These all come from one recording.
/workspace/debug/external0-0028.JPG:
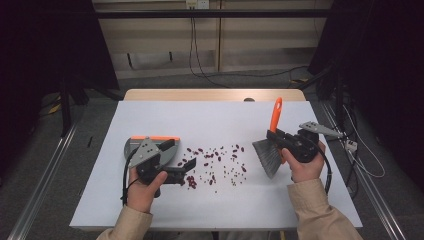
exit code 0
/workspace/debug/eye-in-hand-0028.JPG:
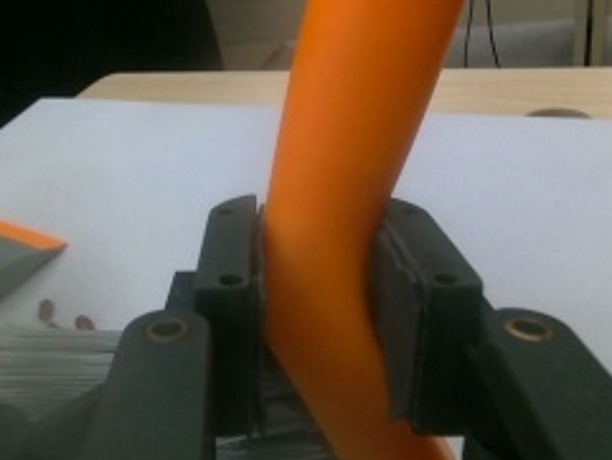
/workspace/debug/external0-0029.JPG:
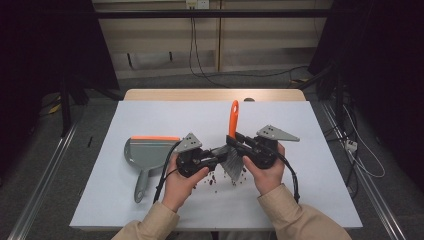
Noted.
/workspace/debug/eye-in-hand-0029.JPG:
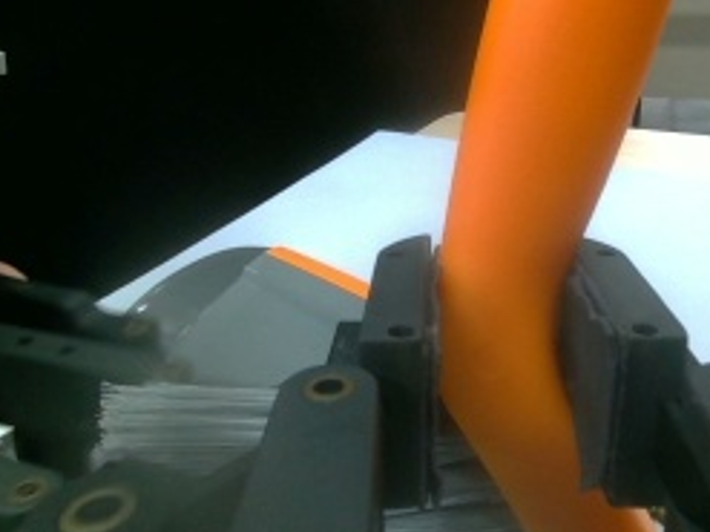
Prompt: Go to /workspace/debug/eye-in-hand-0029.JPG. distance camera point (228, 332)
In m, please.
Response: 0.410 m.

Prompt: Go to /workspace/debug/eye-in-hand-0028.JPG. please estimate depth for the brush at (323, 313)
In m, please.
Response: I'd estimate 0.089 m.

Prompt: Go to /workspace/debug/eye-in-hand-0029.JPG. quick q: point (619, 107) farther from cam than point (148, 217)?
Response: no

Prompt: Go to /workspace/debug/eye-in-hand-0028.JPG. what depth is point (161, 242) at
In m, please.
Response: 0.359 m or so.

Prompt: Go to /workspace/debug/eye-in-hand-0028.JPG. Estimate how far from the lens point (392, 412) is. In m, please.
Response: Point (392, 412) sits about 0.087 m away.

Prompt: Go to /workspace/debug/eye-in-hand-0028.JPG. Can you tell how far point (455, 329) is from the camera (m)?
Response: 0.076 m or so.

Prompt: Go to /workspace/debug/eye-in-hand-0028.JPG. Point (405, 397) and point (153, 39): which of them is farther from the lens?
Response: Point (153, 39) is farther.

